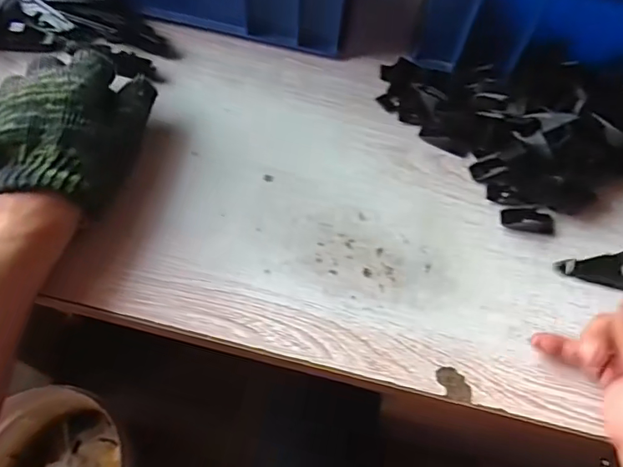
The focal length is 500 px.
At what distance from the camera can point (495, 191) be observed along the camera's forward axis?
41.1 centimetres

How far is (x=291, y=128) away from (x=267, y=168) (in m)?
0.046

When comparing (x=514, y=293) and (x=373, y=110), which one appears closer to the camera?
(x=514, y=293)

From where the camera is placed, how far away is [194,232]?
0.384m

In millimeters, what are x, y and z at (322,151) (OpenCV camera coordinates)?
(10, -71, 429)

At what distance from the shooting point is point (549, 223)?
0.400m

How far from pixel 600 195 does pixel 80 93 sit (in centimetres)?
41.7

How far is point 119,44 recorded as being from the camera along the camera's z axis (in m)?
0.462

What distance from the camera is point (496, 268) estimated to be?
0.386 meters

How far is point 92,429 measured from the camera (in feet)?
3.140

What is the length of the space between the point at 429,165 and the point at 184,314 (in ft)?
0.769

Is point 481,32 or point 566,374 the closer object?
point 566,374

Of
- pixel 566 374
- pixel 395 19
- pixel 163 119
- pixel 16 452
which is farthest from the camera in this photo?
pixel 16 452

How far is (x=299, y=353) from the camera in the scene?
13.64 inches

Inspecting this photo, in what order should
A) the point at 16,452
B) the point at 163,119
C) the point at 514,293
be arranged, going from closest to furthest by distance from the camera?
the point at 514,293 → the point at 163,119 → the point at 16,452

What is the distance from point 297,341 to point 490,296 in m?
0.150

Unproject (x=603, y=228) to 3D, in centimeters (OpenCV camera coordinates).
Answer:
(23.8, -0.4, 40.8)

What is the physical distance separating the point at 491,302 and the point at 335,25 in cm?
27.4

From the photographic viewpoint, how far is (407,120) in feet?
1.455

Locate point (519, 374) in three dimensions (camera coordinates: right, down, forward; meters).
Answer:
(0.144, 0.097, 0.346)

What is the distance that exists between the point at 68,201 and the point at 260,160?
153 millimetres

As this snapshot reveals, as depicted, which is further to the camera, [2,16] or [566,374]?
[2,16]

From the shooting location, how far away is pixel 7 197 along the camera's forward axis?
1.078 feet
